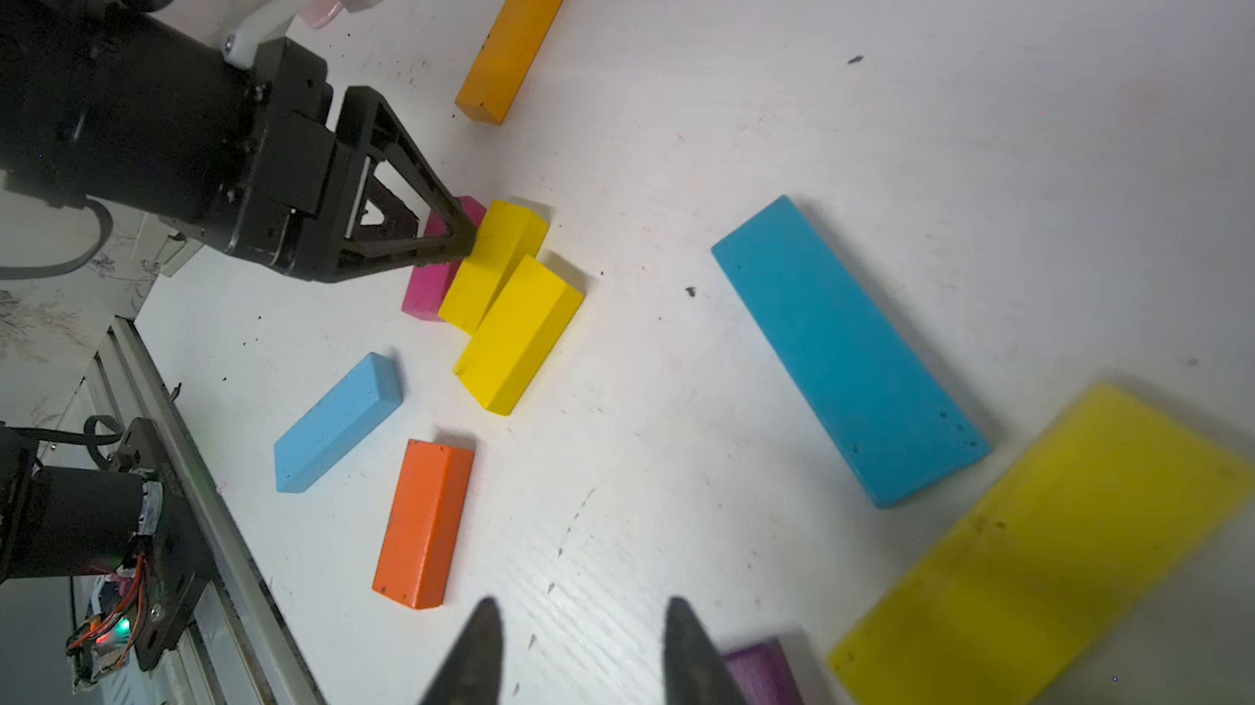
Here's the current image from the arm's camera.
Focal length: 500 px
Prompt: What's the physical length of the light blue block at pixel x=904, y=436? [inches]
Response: 3.5in.

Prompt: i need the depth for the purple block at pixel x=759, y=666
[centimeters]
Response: 13.2cm.

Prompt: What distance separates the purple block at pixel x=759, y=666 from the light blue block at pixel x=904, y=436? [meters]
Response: 0.068m.

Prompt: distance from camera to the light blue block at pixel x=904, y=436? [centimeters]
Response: 13.1cm.

